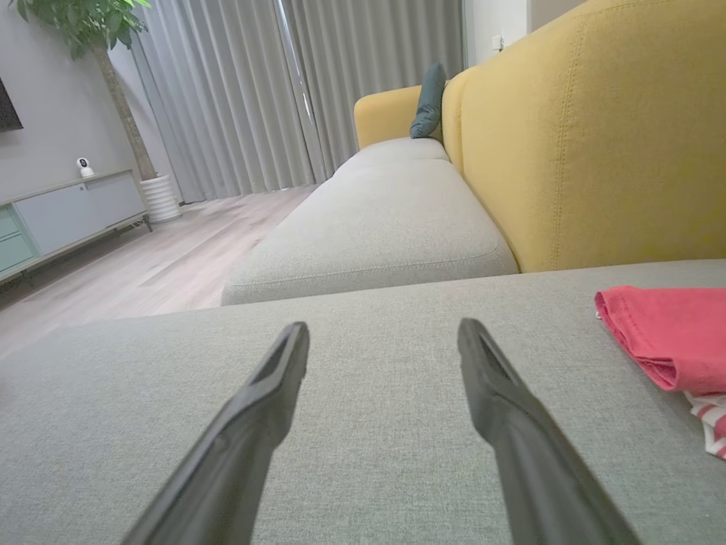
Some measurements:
I'm trying to figure out how much farther back point (272, 144) is than point (538, 292). Any idea?
=> ~3497 mm.
Could you estimate how far point (684, 74) is from the camera?
=> ~437 mm.
is point (652, 456) behind point (668, 275) depth-wise
=> No.
Give the depth of point (85, 104) relative to the camera.
=> ~3079 mm.
Tell me the distance from the camera to point (441, 111).
=> ~2316 mm.
Quick check: how far is point (668, 275) from point (538, 292)?
=> ~150 mm.
dist point (272, 144) to point (441, 111)?
=> ~2112 mm.
